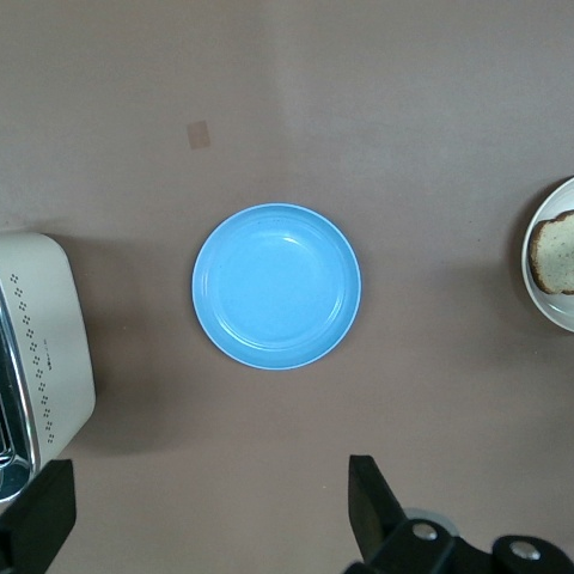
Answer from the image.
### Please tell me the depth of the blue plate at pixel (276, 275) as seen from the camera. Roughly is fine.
56 cm

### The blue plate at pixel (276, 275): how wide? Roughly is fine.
20 cm

